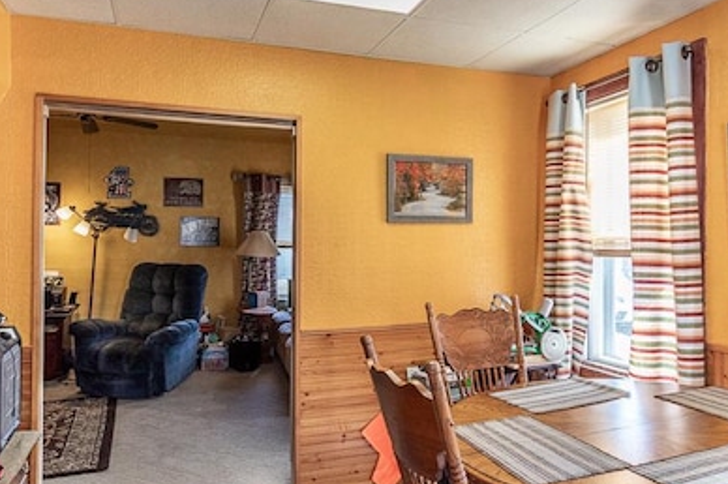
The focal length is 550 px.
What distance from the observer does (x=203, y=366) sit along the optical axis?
6.02 m

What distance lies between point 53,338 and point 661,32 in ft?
18.6

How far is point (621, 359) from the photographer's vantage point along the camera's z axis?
3184 millimetres

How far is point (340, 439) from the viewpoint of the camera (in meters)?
3.07

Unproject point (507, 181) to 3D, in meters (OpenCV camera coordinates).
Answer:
(0.92, -0.39, 3.52)

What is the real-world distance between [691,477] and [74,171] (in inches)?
255

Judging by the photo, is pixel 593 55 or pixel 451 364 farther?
pixel 593 55

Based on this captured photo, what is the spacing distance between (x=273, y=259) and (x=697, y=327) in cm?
482

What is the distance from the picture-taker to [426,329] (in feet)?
10.7

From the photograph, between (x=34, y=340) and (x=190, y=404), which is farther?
(x=190, y=404)

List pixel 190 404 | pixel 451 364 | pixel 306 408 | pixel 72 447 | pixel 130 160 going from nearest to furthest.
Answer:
pixel 451 364 < pixel 306 408 < pixel 72 447 < pixel 190 404 < pixel 130 160

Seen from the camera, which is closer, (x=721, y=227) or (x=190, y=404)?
(x=721, y=227)

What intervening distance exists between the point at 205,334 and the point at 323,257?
3.66 meters

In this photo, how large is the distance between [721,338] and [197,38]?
2.94 meters

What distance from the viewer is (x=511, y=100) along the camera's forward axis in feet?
11.6

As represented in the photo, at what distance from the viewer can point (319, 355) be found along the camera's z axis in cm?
308

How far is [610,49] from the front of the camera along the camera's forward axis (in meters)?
3.08

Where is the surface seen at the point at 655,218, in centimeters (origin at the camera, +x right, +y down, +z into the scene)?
(143, -11, 270)

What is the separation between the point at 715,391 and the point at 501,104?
2084 millimetres

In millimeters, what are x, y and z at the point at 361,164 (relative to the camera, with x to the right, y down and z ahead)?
(-15, -447, 3196)

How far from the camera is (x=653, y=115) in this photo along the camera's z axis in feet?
8.93

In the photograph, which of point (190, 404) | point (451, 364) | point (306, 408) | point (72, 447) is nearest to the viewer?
point (451, 364)

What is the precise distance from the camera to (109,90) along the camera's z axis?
276cm
